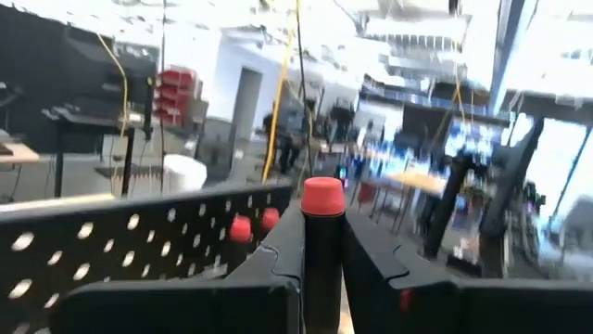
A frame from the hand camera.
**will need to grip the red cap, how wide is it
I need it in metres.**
Maybe 0.013m.

